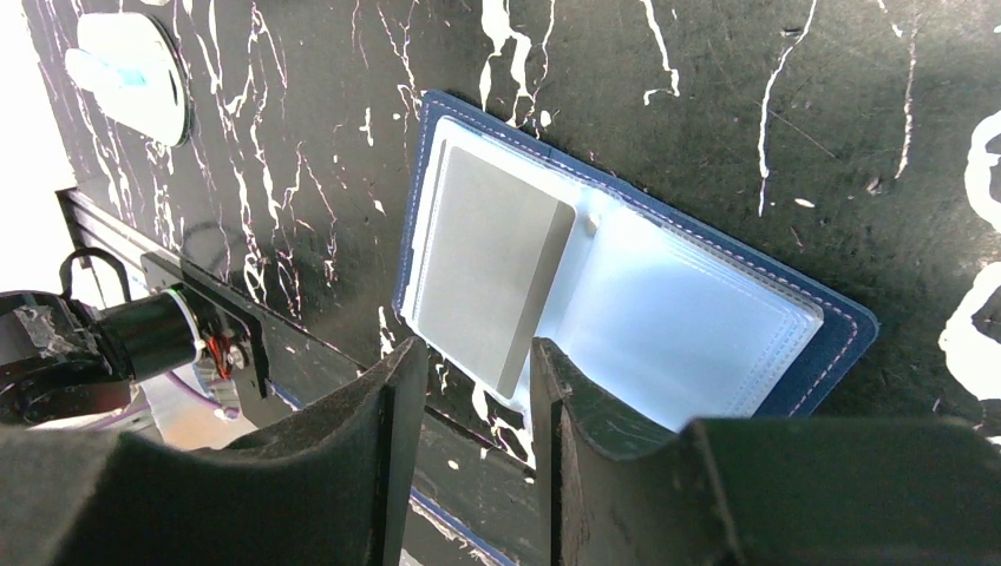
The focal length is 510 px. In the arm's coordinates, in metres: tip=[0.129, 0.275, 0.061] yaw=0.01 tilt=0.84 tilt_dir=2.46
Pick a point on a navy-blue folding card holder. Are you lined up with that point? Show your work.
Navy-blue folding card holder: pixel (547, 254)
Where the gripper would land if lowered straight down: (546, 309)
Gap right in the picture ≈ -0.001 m
Gap up in the picture ≈ 0.020 m
Picture right, in the arm's axes = (cos(yaw), sin(yaw)) = (cos(0.01), sin(0.01)) = (1.000, 0.010)
Picture up, in the arm's axes = (-sin(yaw), cos(yaw)) = (-0.010, 1.000)
Move = gap right × picture right + gap up × picture up = -0.001 × (1.000, 0.010) + 0.020 × (-0.010, 1.000) = (-0.001, 0.020) m
Target = tip + move = (0.129, 0.275) + (-0.001, 0.020) = (0.128, 0.295) m
Length of the move = √((-0.001)² + 0.020²) = 0.02002 m
Lined up (within 0.02 m)? 0.02002 ≥ 0.02, so no
